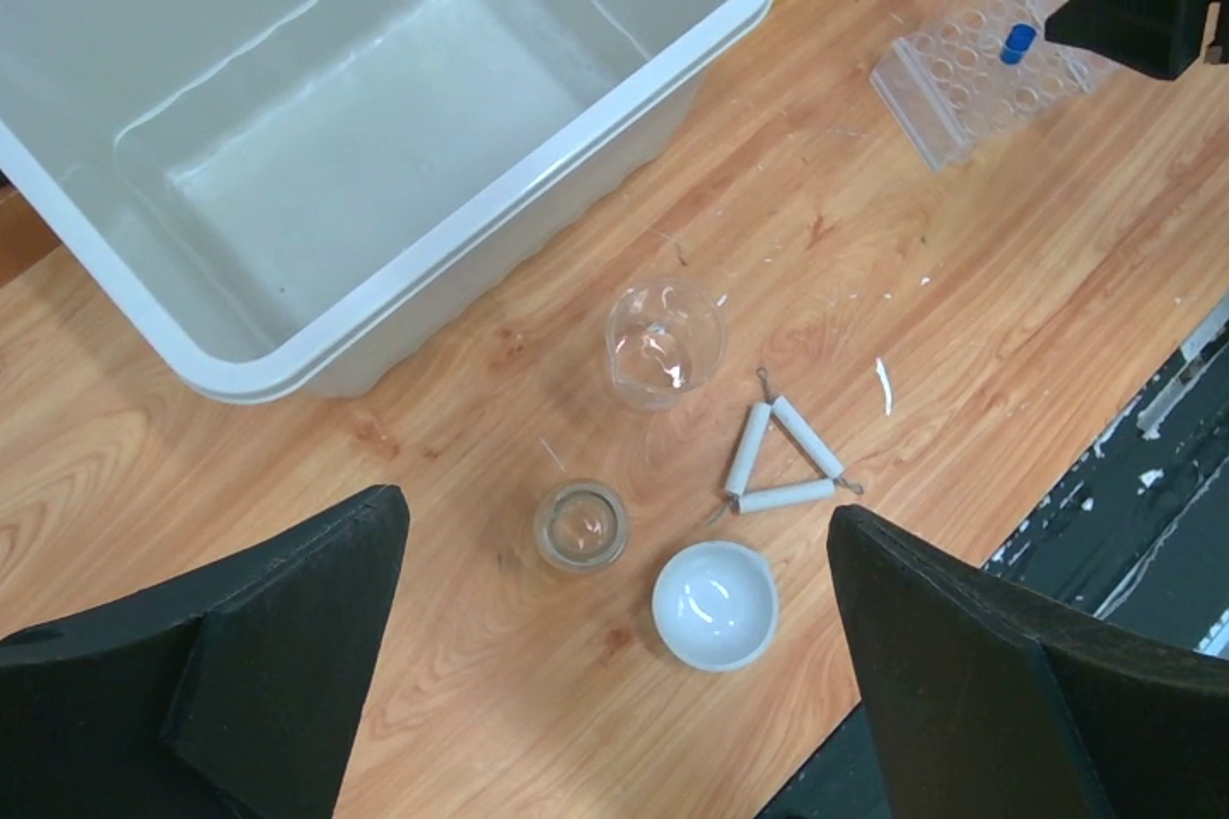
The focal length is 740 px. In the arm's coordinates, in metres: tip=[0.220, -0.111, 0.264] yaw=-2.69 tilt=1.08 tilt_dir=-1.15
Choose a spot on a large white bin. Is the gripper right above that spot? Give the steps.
Large white bin: pixel (294, 162)
Spot straight below the gripper: (588, 547)
Gap right in the picture ≈ -0.175 m
Gap up in the picture ≈ 0.210 m
Picture right, in the arm's axes = (cos(yaw), sin(yaw)) = (cos(-2.69), sin(-2.69)) = (-0.900, -0.436)
Picture up, in the arm's axes = (-sin(yaw), cos(yaw)) = (0.436, -0.900)
Move = gap right × picture right + gap up × picture up = -0.175 × (-0.900, -0.436) + 0.210 × (0.436, -0.900) = (0.249, -0.113) m
Goal = tip + move = (0.220, -0.111) + (0.249, -0.113) = (0.469, -0.224) m
Distance to move = √(0.249² + (-0.113)²) = 0.273 m
Lined up (within 0.02 m)? 0.273 ≥ 0.02, so no
